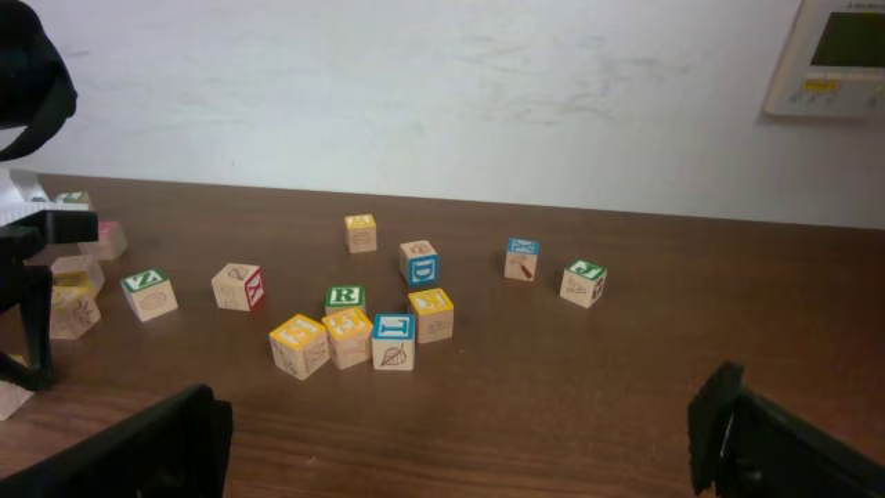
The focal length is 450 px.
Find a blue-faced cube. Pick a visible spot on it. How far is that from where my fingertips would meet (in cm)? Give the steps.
Where the fingertips would meet: pixel (437, 412), depth ≈ 9.5 cm
Blue-faced cube: pixel (394, 325), depth ≈ 34.0 cm
Ahead = object depth - fingertip depth = 34.0 - 9.5 = 24.5 cm
Right of the fingertips ≈ -3.3 cm
Down from the fingertips ≈ 2.4 cm
Total distance = sqrt(ahead^2 + right^2 + down^2) = sqrt(24.5^2 + (-3.3)^2 + 2.4^2) = 24.8 cm
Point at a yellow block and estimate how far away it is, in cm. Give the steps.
Location: (432, 302)
Edge pixels: (413, 305), (448, 298)
Size in the image = sqrt((448 - 413)^2 + (305 - 298)^2) = 36 px
Real size ≈ 3.0 cm
Depth = focal length * real size / size in the image = 450 * 3.0 / 36 = 37.5 cm
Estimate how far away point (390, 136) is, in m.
0.605
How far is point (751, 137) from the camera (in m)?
0.563
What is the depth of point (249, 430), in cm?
29.2
